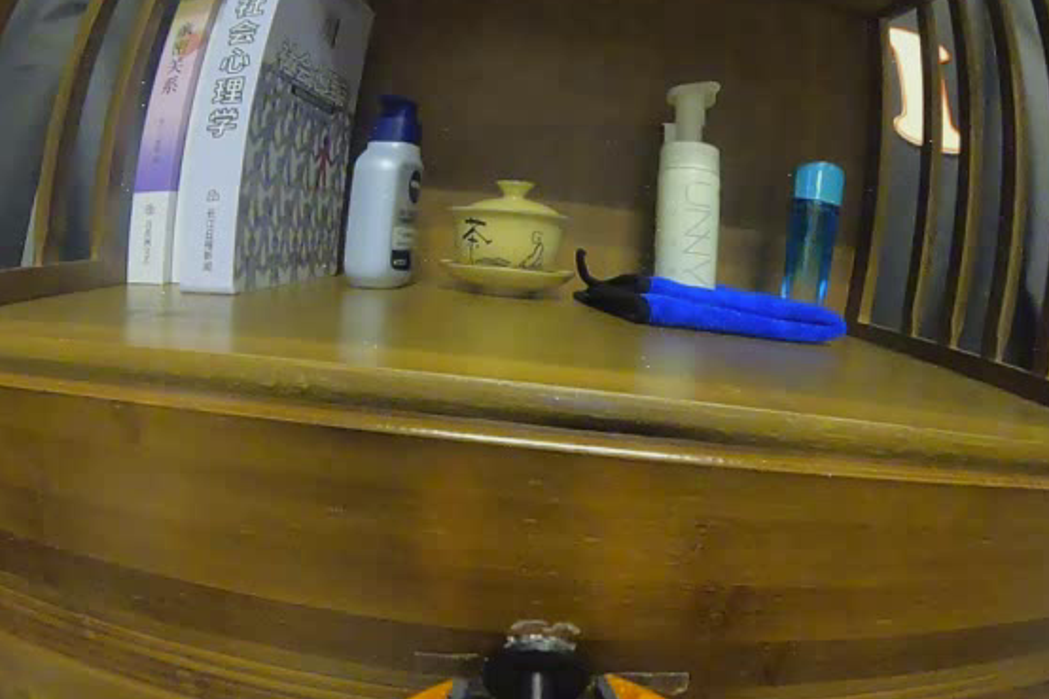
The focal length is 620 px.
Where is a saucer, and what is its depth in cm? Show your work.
Location: (510, 281)
Endpoints: (454, 275), (563, 284)
Size in pixels = √((563 − 454)² + (284 − 275)²) = 109 px
Actual size ≈ 6.7 cm
Distance = focal length × actual size ÷ size in pixels = 620 × 6.7 ÷ 109 = 38.1 cm
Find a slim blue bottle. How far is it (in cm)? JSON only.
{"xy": [813, 230], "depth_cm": 37.2}
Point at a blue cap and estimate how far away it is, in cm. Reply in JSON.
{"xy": [398, 122], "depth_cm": 31.9}
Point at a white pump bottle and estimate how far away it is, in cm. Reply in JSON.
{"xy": [688, 196], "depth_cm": 37.3}
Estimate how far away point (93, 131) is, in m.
0.237
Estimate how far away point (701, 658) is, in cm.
16.4
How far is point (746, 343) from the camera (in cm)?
29.1
